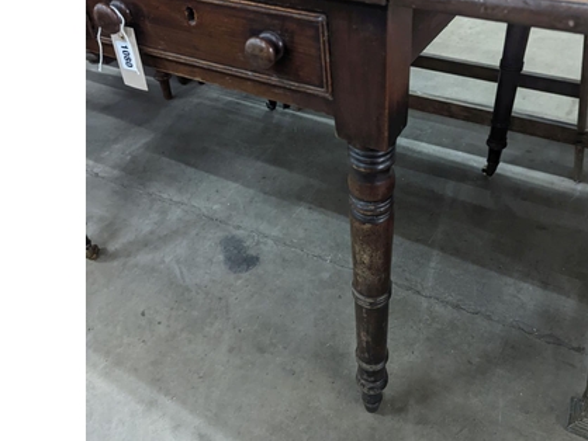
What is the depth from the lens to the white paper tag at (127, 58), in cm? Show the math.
Edge pixels: (124, 26), (140, 90)
Physical size across the line of sight ≈ 9.5 cm
Apparent size = √((140 − 124)² + (90 − 26)²) = 66 px
Focal length ≈ 540 px
Depth = focal length × physical size / apparent size = 540 × 9.5 / 66 = 77.7 cm
